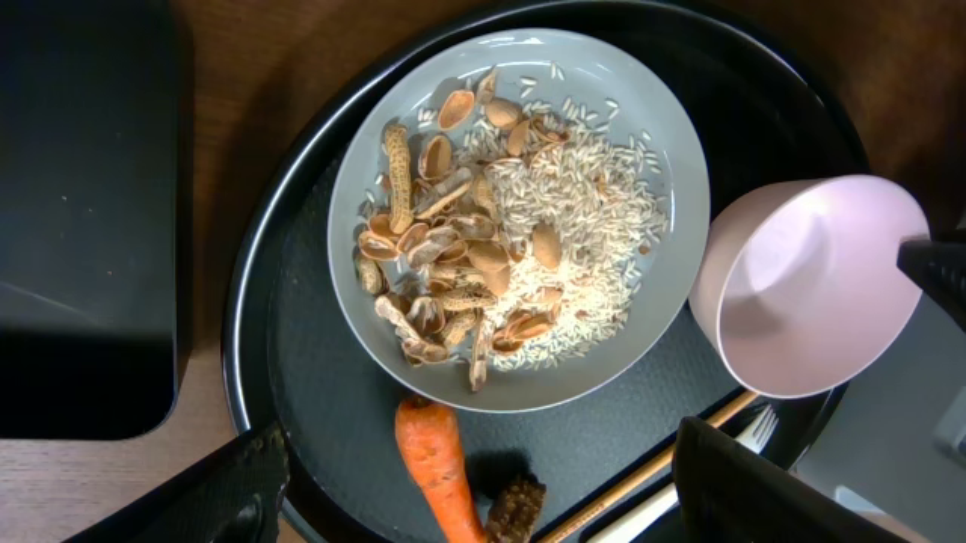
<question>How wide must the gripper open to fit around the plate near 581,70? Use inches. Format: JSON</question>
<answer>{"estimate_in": 7.2}</answer>
